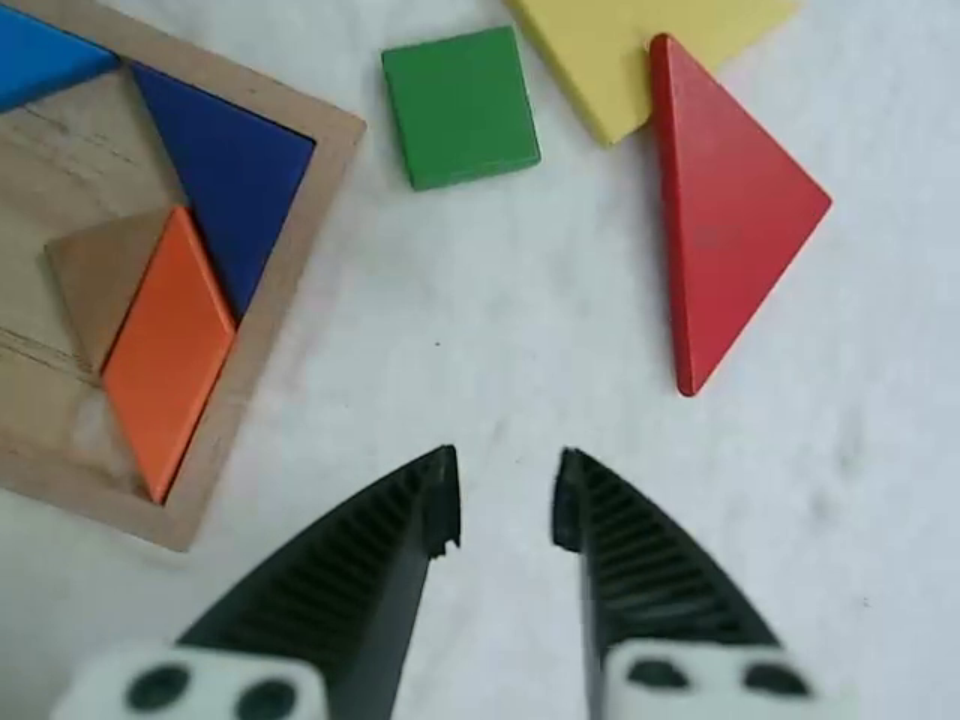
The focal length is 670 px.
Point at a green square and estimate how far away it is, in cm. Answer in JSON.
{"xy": [459, 108], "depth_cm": 17.7}
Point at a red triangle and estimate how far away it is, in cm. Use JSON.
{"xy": [723, 210], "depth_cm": 18.4}
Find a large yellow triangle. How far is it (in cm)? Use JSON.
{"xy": [630, 53], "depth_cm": 18.2}
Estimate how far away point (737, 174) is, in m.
0.184
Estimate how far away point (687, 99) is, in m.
0.178
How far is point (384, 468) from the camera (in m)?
0.189
